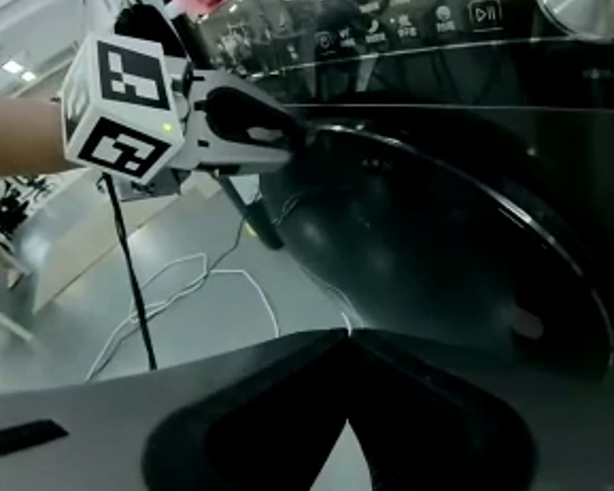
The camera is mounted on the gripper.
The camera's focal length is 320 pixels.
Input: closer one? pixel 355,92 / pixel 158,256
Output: pixel 355,92
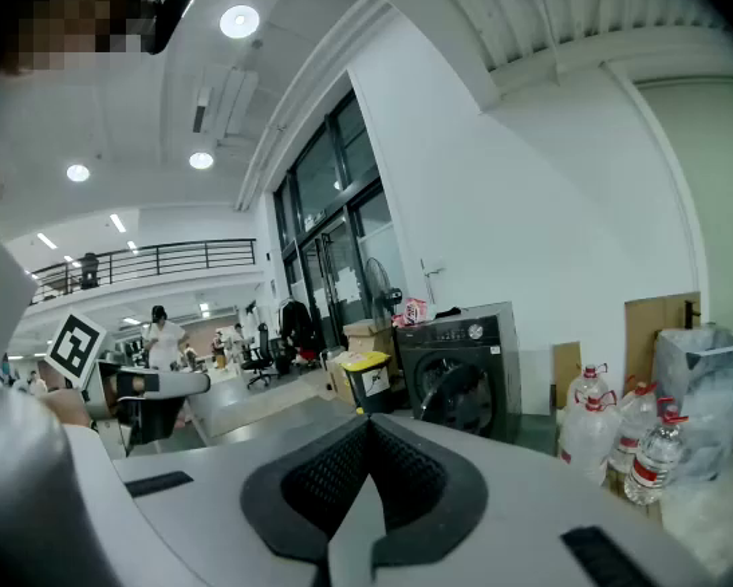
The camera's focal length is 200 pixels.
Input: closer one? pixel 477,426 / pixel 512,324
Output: pixel 477,426
